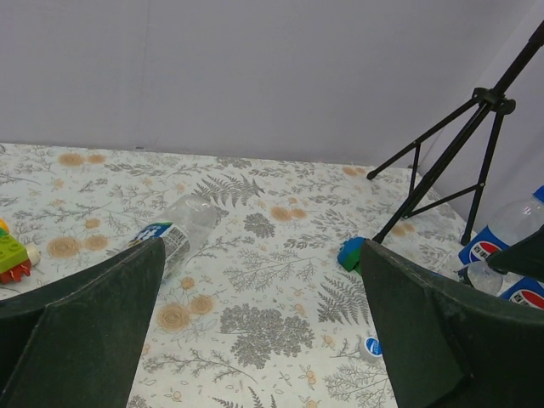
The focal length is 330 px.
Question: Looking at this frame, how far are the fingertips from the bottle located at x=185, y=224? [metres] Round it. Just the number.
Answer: 0.36

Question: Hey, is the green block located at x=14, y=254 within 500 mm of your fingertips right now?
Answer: Yes

